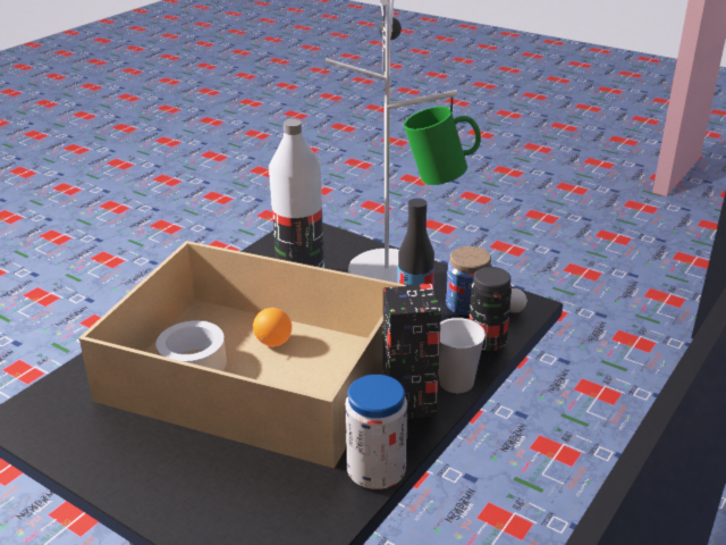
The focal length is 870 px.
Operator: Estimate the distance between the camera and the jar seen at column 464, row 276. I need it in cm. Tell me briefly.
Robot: 147 cm or so.
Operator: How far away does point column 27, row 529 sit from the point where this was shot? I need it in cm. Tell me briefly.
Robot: About 230 cm.
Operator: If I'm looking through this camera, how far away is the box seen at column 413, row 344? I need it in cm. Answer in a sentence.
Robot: It's about 122 cm away.
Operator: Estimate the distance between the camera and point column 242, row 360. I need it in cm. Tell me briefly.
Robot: Depth: 141 cm.
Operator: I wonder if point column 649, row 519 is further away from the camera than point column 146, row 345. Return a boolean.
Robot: False
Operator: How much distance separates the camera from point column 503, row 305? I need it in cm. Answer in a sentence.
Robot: Its depth is about 138 cm.
